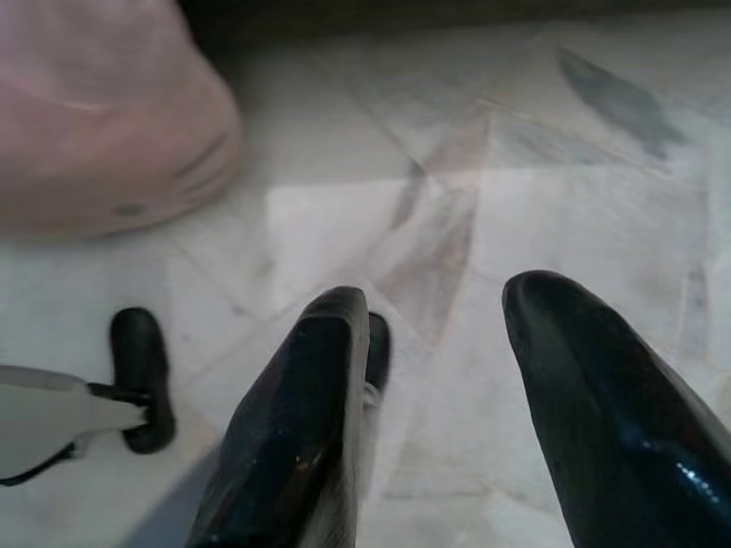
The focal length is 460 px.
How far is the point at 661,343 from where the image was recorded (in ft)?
2.123

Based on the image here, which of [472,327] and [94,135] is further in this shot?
[472,327]

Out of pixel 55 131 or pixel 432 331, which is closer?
pixel 55 131

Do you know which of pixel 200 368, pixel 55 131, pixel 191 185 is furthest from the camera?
pixel 200 368

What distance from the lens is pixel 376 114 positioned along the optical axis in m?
0.664

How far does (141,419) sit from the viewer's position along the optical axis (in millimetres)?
571

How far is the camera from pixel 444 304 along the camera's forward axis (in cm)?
64.1

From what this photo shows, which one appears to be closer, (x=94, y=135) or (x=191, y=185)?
(x=94, y=135)

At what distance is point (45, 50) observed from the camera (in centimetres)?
32.7

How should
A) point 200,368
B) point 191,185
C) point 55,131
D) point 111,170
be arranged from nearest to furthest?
point 55,131
point 111,170
point 191,185
point 200,368

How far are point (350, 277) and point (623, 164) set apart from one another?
428 millimetres

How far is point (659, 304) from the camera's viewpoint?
648 mm

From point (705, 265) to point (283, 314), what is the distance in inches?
23.72

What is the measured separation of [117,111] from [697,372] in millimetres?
778

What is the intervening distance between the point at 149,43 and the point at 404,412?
0.516 m

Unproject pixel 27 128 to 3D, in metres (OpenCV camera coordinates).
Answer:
(-0.266, -0.109, 0.366)

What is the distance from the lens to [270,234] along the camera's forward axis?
25.22 inches

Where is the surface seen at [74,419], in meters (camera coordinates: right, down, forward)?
(-0.287, 0.153, 0.457)

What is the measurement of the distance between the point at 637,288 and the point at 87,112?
0.689 metres

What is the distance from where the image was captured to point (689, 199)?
2.160 feet

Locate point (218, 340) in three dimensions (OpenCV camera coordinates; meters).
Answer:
(-0.200, 0.103, 0.636)

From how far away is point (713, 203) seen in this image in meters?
0.659
